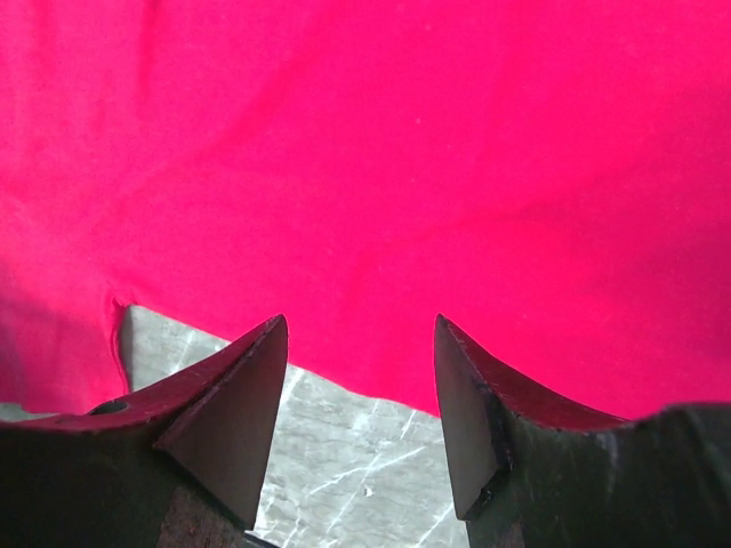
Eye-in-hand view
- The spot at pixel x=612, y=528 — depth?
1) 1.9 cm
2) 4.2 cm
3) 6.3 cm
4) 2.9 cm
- 2
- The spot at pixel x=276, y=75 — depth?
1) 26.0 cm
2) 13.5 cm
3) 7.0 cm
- 1
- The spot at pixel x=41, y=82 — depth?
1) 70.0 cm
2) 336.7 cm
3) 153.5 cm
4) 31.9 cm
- 4
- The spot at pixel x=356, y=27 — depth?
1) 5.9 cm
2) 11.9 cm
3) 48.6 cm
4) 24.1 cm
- 4
